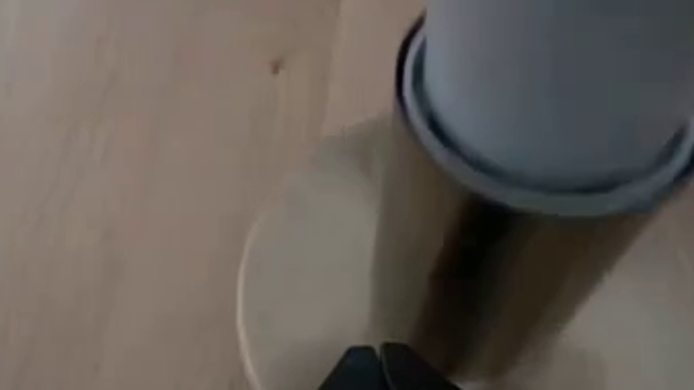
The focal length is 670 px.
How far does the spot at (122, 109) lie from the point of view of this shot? Roughly 19 cm from the viewpoint.
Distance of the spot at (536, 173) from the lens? 8 cm.
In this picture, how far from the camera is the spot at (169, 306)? I'd say 15 cm.
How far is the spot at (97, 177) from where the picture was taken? It's 17 cm away.
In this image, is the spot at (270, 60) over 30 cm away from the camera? no
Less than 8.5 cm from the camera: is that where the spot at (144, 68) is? no
